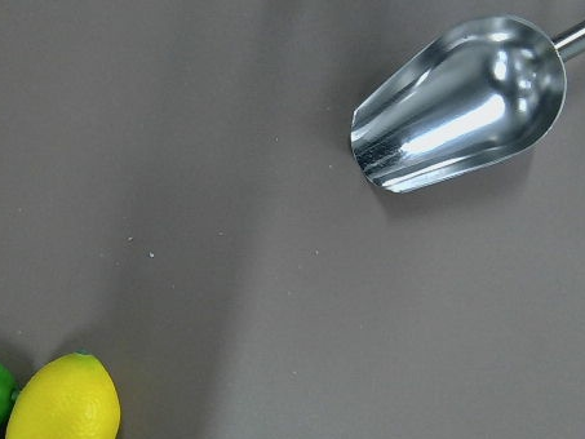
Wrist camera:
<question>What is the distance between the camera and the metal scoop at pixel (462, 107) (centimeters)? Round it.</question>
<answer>41 cm</answer>
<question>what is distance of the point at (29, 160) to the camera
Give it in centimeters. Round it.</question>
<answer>44 cm</answer>
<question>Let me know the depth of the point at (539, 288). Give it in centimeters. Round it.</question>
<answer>42 cm</answer>
